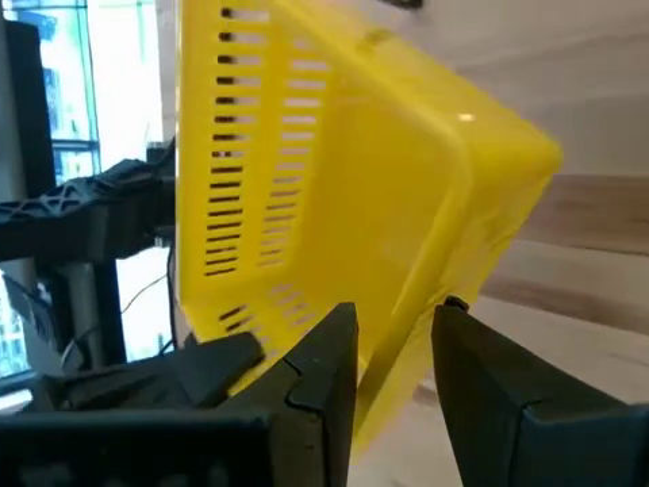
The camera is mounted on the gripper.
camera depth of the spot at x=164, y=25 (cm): 60.3
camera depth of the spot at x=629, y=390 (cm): 24.4
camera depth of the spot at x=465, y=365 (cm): 8.0
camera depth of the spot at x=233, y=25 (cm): 18.2
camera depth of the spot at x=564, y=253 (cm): 26.3
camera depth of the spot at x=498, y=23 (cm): 27.7
